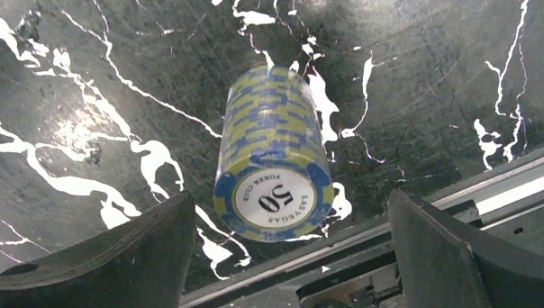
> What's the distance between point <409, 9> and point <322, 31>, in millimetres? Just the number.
37
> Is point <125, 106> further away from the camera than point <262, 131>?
yes
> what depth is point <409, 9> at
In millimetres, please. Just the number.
158
